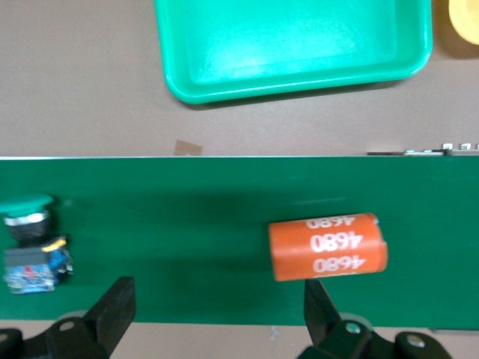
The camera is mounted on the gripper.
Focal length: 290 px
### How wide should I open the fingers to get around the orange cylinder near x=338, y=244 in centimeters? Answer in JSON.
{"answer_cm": 4.5}

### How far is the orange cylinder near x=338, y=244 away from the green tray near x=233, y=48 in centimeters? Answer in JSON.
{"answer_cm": 21.4}

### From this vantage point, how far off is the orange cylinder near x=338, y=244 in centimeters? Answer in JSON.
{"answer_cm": 21.2}

